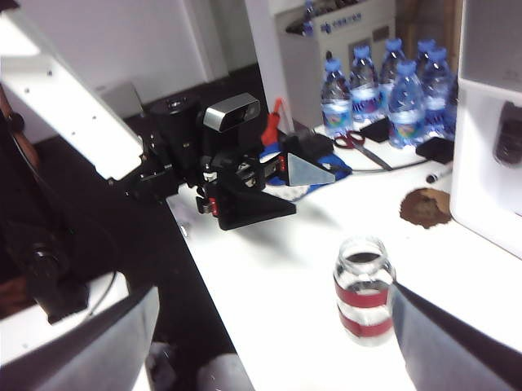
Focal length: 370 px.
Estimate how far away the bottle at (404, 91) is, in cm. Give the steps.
Physical size ~ 15.9 cm
Opposite edges: (403, 61), (408, 144)
Size in pixels = sqrt((408 - 403)**2 + (144 - 61)**2) = 83 px
Distance = focal length * physical size / size in pixels = 370 * 15.9 / 83 = 70.9 cm
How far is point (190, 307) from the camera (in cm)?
152.6
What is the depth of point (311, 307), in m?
0.488
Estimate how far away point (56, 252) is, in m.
0.489
